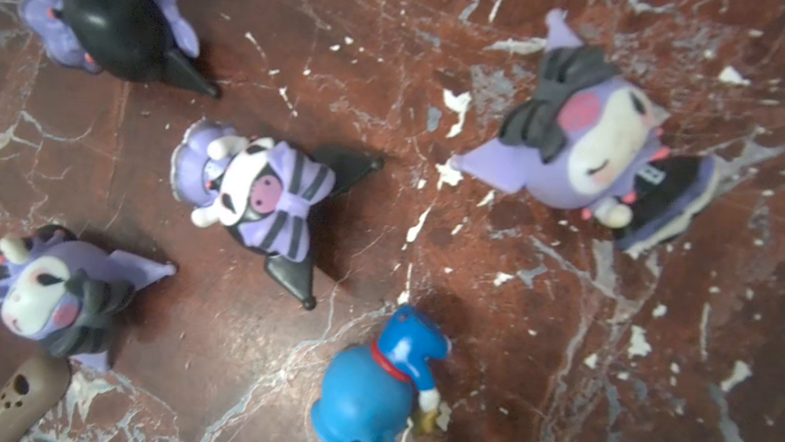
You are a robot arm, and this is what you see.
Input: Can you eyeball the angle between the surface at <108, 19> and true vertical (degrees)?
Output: 56 degrees.
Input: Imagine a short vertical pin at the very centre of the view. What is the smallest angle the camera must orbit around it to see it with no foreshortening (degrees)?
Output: 74 degrees.
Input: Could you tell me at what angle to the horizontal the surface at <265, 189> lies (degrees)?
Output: 9 degrees.
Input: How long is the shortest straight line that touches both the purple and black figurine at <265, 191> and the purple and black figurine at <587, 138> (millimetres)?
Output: 26 millimetres.
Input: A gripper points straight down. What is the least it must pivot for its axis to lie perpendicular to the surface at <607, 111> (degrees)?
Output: 6 degrees.
